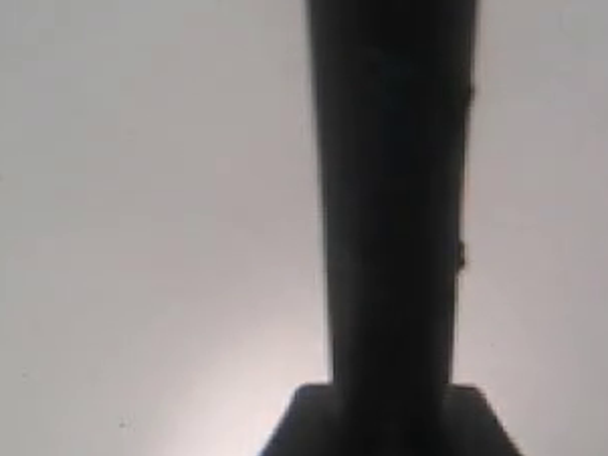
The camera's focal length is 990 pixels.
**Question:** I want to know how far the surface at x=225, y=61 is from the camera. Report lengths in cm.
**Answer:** approximately 25.5 centimeters

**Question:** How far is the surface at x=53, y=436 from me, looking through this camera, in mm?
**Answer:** approximately 451 millimeters

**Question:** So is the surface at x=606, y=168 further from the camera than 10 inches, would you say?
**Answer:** no

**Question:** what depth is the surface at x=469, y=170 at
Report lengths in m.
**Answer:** approximately 0.236 meters

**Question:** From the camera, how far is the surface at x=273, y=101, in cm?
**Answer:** approximately 25.5 centimeters

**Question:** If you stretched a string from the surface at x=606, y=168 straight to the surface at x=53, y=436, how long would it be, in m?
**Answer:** approximately 0.313 meters

